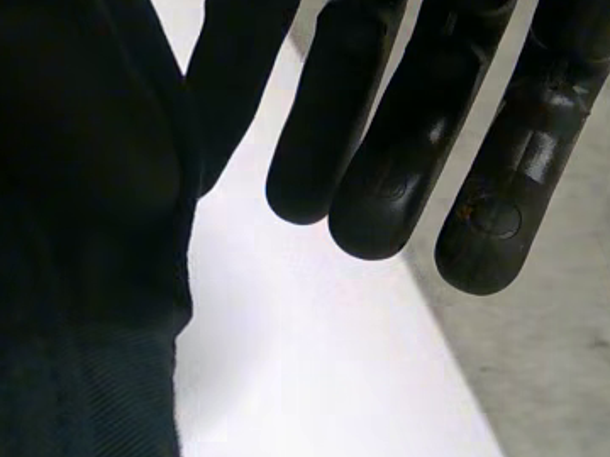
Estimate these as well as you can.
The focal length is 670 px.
Measured in 3D, the distance from the spot at pixel (x=510, y=55) to the spot at pixel (x=451, y=307) is 202 mm.
Measured in 3D, the distance from the spot at pixel (x=575, y=359) to the spot at pixel (x=602, y=300) is 51 mm.
Measured in 3D, the distance from the spot at pixel (x=277, y=231) to the spot at pixel (x=514, y=325) is 232 mm.
The spot at pixel (x=451, y=307) has a depth from the camera of 554 mm.
In camera coordinates, the spot at pixel (x=602, y=300) has a depth of 509 mm.
The spot at pixel (x=510, y=55) sits 520 mm from the camera.
Out of the spot at pixel (x=277, y=231) and the spot at pixel (x=605, y=439), closest to the camera is the spot at pixel (x=277, y=231).
The distance between the camera and the spot at pixel (x=514, y=325) comes out to 536 mm.
